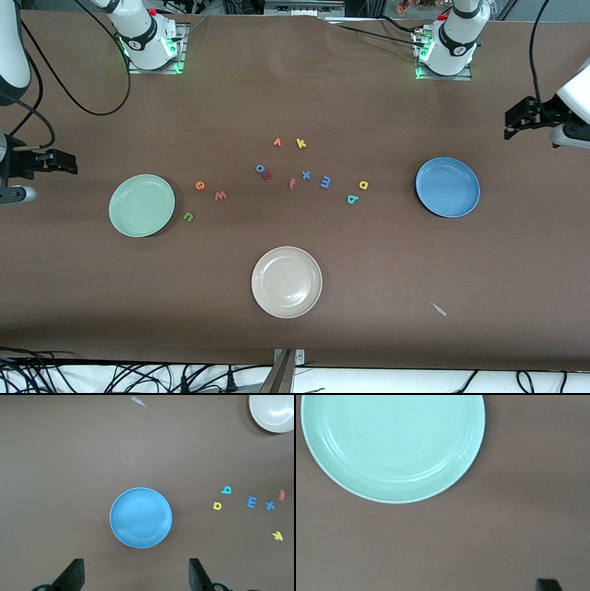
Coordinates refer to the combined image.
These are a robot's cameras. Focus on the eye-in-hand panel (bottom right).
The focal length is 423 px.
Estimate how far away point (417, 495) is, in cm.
48.8
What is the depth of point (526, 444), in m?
0.49
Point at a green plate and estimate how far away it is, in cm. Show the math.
Pixel: (394, 413)
Endpoints: (300, 414), (484, 414)
Size in pixels = 484 − 300 = 184 px
True size ≈ 19.8 cm
Distance from the camera = focal length × true size ÷ size in pixels = 423 × 19.8 ÷ 184 = 45.5 cm
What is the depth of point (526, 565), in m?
0.53
